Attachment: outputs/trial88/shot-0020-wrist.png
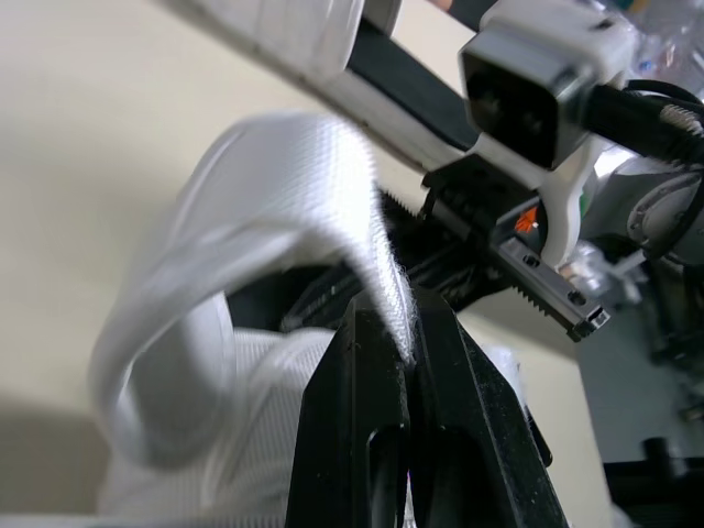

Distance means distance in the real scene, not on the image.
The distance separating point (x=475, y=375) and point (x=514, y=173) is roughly 13 centimeters.
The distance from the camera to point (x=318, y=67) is 28 centimeters.
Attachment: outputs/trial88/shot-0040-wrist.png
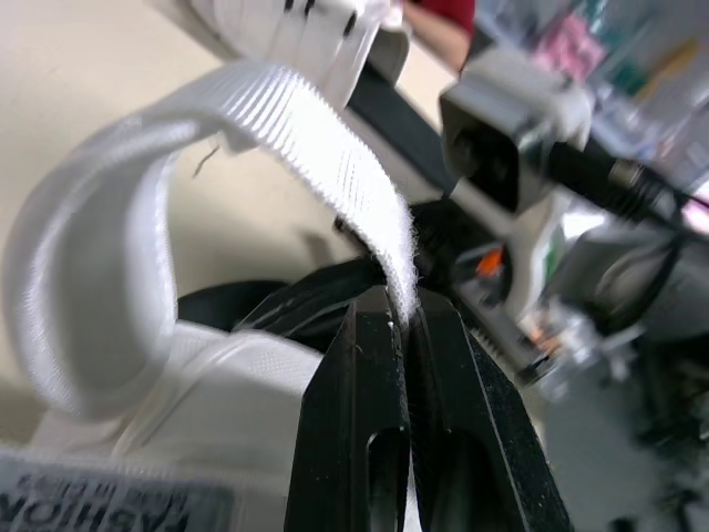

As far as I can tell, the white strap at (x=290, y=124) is 6 centimeters from the camera.
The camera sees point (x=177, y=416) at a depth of 10 centimeters.
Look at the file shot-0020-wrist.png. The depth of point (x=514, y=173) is 18 centimeters.
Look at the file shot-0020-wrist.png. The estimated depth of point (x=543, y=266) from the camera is 16 centimeters.
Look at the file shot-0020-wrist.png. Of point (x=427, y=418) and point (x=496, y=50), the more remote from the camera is point (x=496, y=50).
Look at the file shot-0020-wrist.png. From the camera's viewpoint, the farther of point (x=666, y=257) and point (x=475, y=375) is point (x=666, y=257).
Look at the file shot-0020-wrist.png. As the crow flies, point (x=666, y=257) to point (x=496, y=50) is 19 centimeters.
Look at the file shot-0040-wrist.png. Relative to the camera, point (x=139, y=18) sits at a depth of 27 centimeters.
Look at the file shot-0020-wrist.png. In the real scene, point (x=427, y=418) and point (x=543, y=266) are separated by 12 centimeters, point to point.
